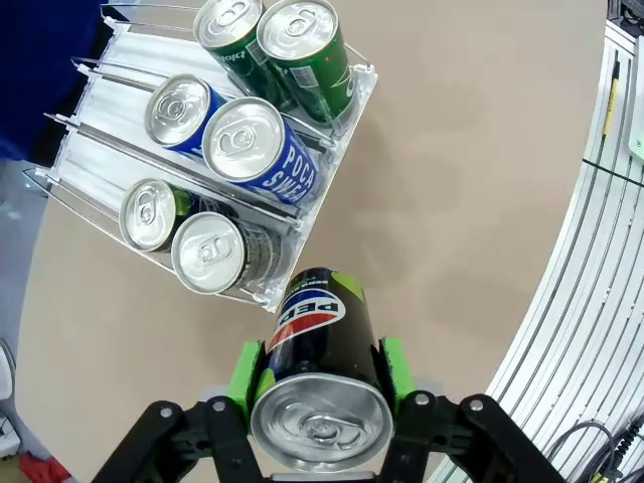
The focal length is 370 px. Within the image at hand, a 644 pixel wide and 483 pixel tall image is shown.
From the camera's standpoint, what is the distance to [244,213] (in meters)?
0.346

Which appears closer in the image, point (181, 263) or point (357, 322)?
point (357, 322)

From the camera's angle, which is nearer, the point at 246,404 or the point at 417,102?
the point at 246,404

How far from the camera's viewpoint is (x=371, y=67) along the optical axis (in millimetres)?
320

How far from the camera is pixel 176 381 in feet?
1.195

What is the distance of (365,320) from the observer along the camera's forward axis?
172 mm

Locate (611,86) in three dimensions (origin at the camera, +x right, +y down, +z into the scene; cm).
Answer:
(45.4, -24.9, 39.9)

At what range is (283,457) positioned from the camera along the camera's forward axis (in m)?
0.126

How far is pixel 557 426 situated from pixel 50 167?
2.690 feet

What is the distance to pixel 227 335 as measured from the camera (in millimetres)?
353

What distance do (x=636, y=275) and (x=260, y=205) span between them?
53.0 centimetres

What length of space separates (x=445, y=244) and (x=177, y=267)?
0.745 feet

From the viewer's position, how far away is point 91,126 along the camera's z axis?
39.1 centimetres

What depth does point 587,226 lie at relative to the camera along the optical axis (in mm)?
409

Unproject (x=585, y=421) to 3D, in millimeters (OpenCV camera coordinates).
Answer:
(392, 264, 393)

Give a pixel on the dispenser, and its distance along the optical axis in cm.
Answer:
(102, 93), 38.9 cm

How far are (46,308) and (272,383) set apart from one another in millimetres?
477

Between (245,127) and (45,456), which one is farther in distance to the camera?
(45,456)
